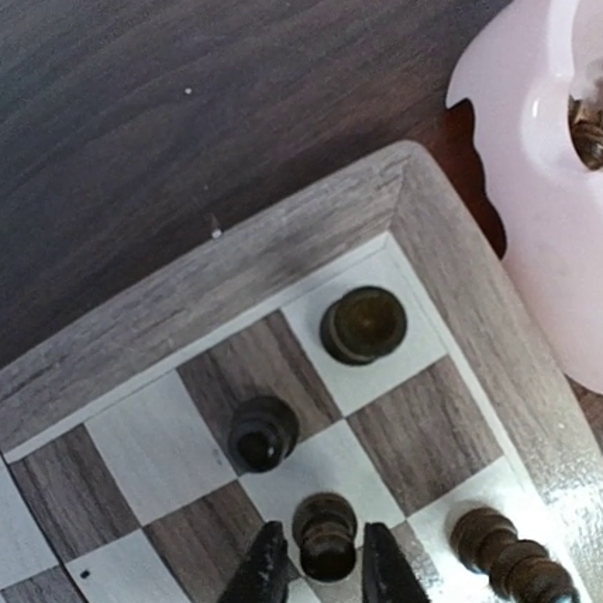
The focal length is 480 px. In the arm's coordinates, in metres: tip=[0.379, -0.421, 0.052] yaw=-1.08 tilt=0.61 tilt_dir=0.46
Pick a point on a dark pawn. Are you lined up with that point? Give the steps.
Dark pawn: at (262, 437)
Going straight down, the gripper lands at: (326, 542)
Offset right in the picture ~ -0.013 m
Offset up in the picture ~ 0.025 m
Picture right, in the arm's axes = (cos(yaw), sin(yaw)) = (cos(-1.08), sin(-1.08)) = (0.471, -0.882)
Picture up, in the arm's axes = (-sin(yaw), cos(yaw)) = (0.882, 0.471)
Move = offset right * picture right + offset up * picture up = -0.013 * (0.471, -0.882) + 0.025 * (0.882, 0.471) = (0.016, 0.023) m
Target = tip + move = (0.379, -0.421) + (0.016, 0.023) = (0.395, -0.398) m
Length of the move = sqrt(0.016**2 + 0.023**2) = 0.028 m
Lined up (within 0.02 m)? 0.028 >= 0.02, so no
